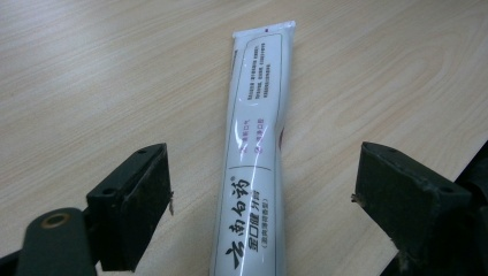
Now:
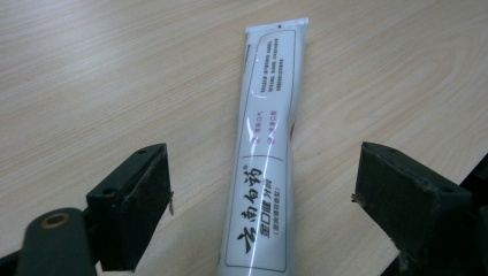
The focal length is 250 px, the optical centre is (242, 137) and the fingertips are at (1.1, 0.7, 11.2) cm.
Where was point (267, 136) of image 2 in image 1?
[254, 145]
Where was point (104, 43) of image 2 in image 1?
[91, 53]
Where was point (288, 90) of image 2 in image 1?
[275, 96]
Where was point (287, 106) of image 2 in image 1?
[274, 113]
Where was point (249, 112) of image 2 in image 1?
[236, 120]
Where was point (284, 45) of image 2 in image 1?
[271, 50]
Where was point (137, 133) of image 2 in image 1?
[125, 146]
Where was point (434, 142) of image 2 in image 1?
[425, 141]
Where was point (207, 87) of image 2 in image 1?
[195, 95]
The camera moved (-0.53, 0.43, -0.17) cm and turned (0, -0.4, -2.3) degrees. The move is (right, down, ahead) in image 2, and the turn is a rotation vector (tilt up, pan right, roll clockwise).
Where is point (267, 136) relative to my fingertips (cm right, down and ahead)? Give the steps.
Same point in image 1: (254, 145)
Lens distortion: small
Corrected for the turn = (254, 145) rotated by (0, 0.4, 2.3) degrees = (255, 146)
Parallax in x = 255 - 267 = -12 px
Pixels from centre = 255 - 242 = 13 px
Depth = (focal length × move right - pixels from centre × move ahead) / parallax = (250 × (-0.53) - 13 × (-0.17)) / (-12) = (-132.5 - (-2.21)) / (-12) = -130.29 / (-12) = 10.9 cm
Right of the camera = (x - centre x) × depth / focal length = (267 - 242) × 10.9 / 250 = 1.1 cm
Down from the camera = (y - centre y) × depth / focal length = (136 - 137) × 10.9 / 250 = 0.0 cm
From the fingertips = (right, down, depth) - fingertips = (1.1, 0.0, 10.9) - (1.1, 0.7, 11.2) = (0.0, -0.7, -0.3) cm
Would the fingertips close on that exact spot? yes
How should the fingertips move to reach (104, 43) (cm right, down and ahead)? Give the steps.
Same point in image 1: (91, 53)
Lens distortion: small
Corrected for the turn = (91, 53) rotated by (0, 0.4, 2.3) degrees = (97, 47)
Parallax in x = 97 - 104 = -7 px, too small to triangulate
Estimated depth ≈ 18.1 cm
Right of the camera = (x - centre x) × depth / focal length = (104 - 242) × 18.1 / 250 = -10.0 cm
Down from the camera = (y - centre y) × depth / focal length = (43 - 137) × 18.1 / 250 = -6.8 cm
From the fingertips = (right, down, depth) - fingertips = (-10.0, -6.8, 18.1) - (1.1, 0.7, 11.2) = (-11.1, -7.5, 6.9) cm
Would the fingertips close on that exact spot? no
